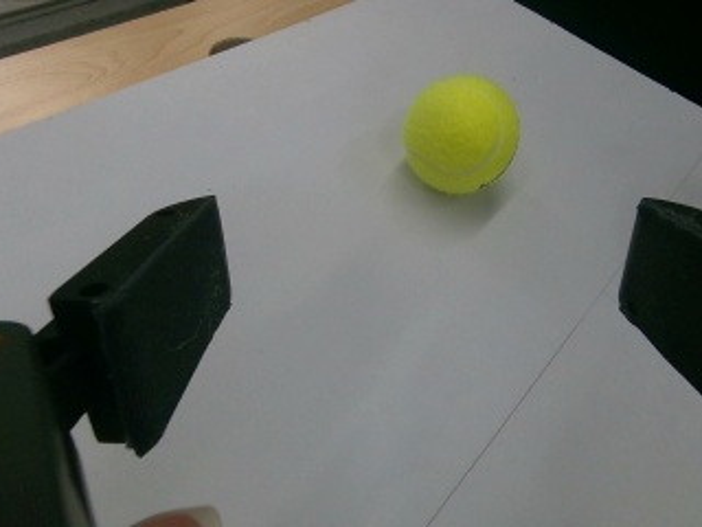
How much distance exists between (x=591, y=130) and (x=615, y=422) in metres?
0.23

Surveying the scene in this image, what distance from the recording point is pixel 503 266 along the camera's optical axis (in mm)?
259

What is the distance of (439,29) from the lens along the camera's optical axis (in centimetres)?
40.2

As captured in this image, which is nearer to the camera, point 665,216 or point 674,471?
point 665,216

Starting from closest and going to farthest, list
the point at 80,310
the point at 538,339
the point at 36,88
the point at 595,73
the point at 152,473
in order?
1. the point at 80,310
2. the point at 152,473
3. the point at 538,339
4. the point at 36,88
5. the point at 595,73

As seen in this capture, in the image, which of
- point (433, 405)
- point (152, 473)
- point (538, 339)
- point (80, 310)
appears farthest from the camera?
point (538, 339)

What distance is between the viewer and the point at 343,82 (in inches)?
13.55

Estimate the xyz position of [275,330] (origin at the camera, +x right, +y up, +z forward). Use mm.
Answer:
(-34, -31, 224)

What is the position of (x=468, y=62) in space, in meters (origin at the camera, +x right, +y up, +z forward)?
(0.096, 0.163, 0.378)

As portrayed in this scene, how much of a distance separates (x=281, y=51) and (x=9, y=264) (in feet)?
0.75

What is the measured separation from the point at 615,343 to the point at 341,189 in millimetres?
173

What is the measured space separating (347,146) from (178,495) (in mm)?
212

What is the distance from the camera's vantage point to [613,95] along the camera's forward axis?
373 mm

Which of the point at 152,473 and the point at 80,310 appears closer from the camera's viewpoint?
the point at 80,310

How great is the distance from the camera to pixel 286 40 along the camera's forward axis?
0.37m

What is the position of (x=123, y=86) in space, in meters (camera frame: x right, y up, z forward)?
(-0.160, 0.126, 0.350)

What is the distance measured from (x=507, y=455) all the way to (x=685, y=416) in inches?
3.87

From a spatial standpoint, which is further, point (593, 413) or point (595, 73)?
point (595, 73)

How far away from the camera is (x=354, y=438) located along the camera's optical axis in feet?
0.65

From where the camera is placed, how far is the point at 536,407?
0.21m

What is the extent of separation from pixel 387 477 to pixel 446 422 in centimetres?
3.5

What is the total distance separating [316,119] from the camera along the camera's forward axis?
31.7 centimetres

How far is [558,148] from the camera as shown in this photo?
328 mm
